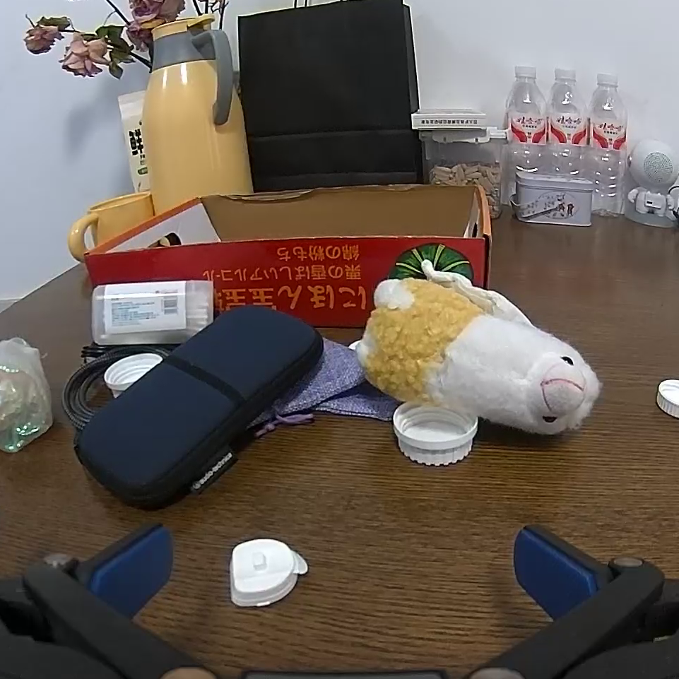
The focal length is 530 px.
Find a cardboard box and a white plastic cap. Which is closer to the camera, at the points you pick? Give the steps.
Cardboard box: pixel (314, 252), depth: about 35.3 cm
White plastic cap: pixel (267, 568), depth: about 19.0 cm
Comparison: 19.0 < 35.3
Closer to the camera: white plastic cap
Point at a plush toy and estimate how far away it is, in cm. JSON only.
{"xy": [444, 342], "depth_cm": 23.2}
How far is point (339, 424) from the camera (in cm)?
28.1
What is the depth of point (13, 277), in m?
1.070
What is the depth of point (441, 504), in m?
0.226
